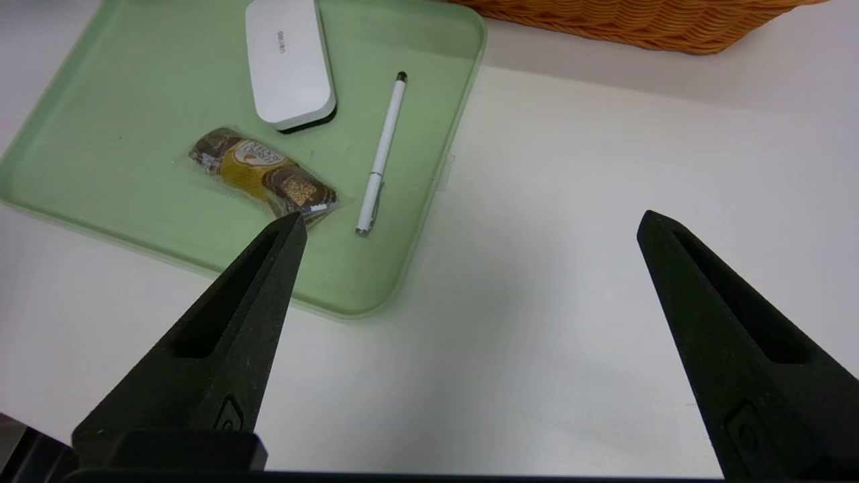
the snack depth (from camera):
30.9 cm
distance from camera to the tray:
39.2 cm
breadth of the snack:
3.6 cm
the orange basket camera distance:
29.3 cm
